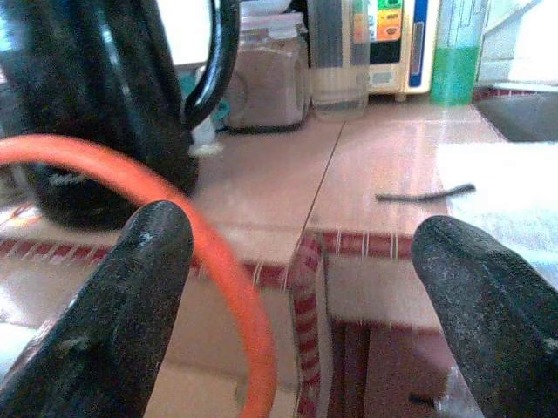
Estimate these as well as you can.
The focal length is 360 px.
pixel (8, 192) camera range (centimeters): 35
pixel (214, 29) distance from viewpoint (centimeters): 29
estimated depth of pixel (132, 171) (centimeters): 19
